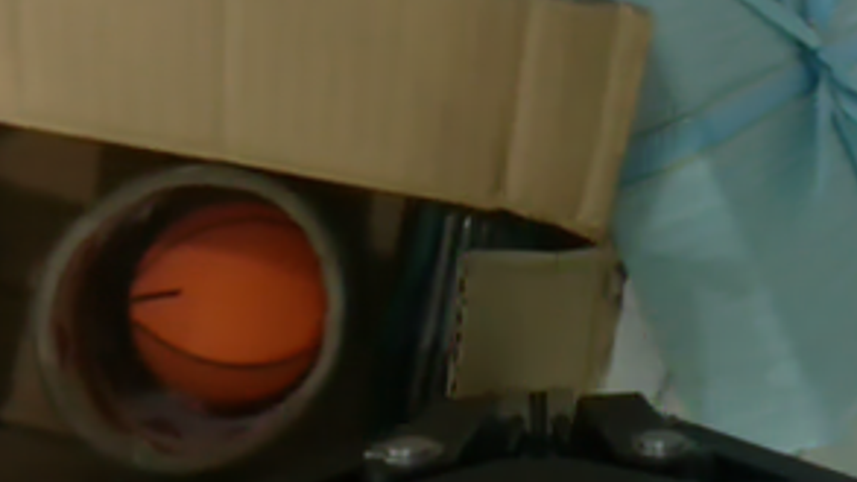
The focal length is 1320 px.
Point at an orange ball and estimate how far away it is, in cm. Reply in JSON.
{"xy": [229, 308], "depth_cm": 37.7}
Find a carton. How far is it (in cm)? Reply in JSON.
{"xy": [7, 51], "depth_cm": 28.9}
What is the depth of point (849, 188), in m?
0.34
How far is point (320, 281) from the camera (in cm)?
38.3
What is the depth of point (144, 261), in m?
0.39
